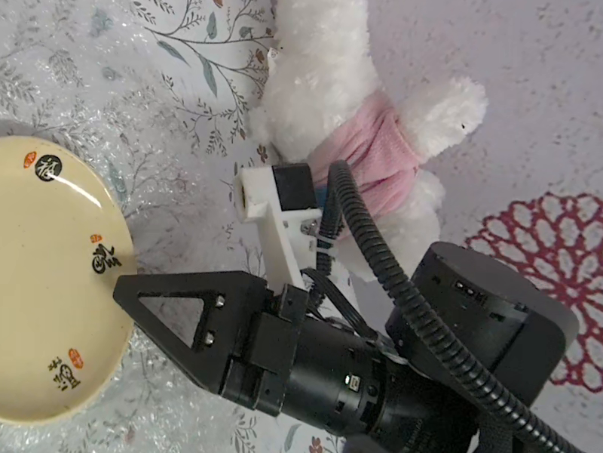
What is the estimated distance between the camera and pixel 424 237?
0.51 metres

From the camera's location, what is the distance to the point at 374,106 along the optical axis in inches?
18.67

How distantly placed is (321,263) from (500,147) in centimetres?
33.2

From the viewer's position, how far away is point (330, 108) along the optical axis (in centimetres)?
46.7

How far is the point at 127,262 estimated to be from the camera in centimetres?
33.1

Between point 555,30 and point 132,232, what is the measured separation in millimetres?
425

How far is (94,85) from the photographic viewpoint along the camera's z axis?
334mm

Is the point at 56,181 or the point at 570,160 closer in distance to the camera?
the point at 56,181

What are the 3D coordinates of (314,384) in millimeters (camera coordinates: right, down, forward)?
(2, 74, 285)

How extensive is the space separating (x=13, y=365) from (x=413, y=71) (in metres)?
0.50

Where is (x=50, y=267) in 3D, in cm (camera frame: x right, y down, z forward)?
(-14.8, 2.6, 28.1)

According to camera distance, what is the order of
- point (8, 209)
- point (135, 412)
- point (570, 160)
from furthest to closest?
1. point (570, 160)
2. point (135, 412)
3. point (8, 209)

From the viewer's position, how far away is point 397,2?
1.980 feet

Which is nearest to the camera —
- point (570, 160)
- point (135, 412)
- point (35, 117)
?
point (35, 117)

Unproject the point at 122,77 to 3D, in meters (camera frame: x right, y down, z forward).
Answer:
(-0.130, -0.105, 0.359)

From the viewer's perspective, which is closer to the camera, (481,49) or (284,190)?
(284,190)

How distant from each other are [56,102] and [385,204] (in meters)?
0.29

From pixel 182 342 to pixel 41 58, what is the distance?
0.639ft

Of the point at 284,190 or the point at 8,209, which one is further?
the point at 284,190

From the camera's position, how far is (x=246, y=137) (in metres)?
0.48

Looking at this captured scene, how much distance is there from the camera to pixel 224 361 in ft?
0.94

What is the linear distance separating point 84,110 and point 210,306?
0.507 ft

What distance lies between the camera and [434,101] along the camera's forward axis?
453 mm
